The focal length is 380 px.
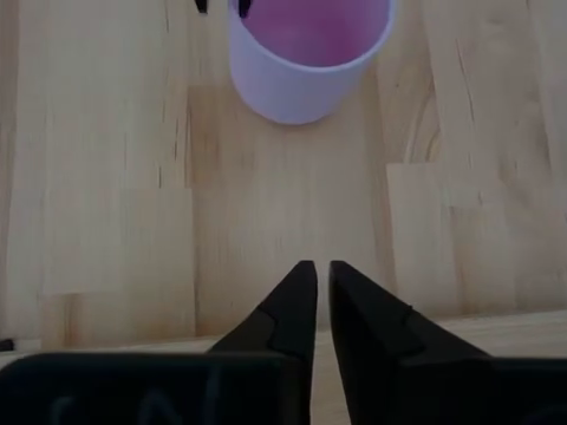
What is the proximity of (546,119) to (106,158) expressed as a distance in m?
0.335

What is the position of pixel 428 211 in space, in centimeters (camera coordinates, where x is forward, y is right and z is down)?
(27.8, 10.6, 0.0)

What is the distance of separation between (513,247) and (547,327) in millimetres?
70

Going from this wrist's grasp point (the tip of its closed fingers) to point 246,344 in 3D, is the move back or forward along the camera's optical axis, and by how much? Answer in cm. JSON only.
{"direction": "back", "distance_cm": 4.8}

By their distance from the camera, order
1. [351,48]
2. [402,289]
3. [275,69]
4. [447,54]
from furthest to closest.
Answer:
[447,54], [402,289], [351,48], [275,69]

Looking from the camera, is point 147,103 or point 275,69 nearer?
point 275,69

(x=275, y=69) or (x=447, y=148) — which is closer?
(x=275, y=69)

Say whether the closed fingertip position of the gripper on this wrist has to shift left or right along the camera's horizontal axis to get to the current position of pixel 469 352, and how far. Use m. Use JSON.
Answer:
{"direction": "right", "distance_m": 0.017}

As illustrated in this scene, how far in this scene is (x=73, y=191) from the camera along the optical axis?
24.9cm

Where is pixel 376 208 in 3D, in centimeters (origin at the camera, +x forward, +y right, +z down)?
(27.3, 6.7, -0.3)

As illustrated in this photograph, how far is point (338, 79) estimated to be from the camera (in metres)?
0.198

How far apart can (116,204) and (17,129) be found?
0.265 feet

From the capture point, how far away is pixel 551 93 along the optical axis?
1.007 ft

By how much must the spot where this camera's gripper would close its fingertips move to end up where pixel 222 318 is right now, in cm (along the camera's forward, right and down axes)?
(14.0, -5.2, 4.9)

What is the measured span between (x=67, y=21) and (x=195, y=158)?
130mm

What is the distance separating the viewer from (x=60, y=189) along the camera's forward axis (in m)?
0.248

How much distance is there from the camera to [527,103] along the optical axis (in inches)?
11.92

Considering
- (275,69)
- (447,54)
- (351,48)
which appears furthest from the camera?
(447,54)

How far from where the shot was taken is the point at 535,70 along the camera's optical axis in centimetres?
30.8

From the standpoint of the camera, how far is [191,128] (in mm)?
265

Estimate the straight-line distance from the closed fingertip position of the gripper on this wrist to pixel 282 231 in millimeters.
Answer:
154

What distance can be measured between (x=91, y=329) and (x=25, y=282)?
0.050 meters

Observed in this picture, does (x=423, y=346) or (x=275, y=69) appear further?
(x=275, y=69)

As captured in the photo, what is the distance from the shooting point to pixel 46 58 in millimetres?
260

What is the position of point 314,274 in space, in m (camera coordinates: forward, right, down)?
(0.097, 0.008, 0.016)

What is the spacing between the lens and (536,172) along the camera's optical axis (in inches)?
11.60

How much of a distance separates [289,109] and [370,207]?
0.296ft
